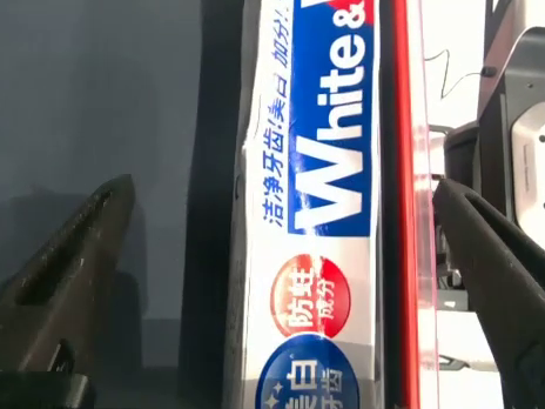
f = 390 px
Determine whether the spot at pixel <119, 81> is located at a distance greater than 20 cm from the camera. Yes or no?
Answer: no
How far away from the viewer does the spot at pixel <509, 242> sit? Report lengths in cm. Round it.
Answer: 10 cm.
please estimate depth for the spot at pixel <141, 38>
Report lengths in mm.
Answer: Looks like 143 mm.
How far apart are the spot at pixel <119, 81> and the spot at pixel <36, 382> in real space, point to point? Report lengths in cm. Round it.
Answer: roughly 11 cm
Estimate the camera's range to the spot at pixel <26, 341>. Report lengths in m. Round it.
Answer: 0.07 m.
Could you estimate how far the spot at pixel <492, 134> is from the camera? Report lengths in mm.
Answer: I'd say 394 mm.
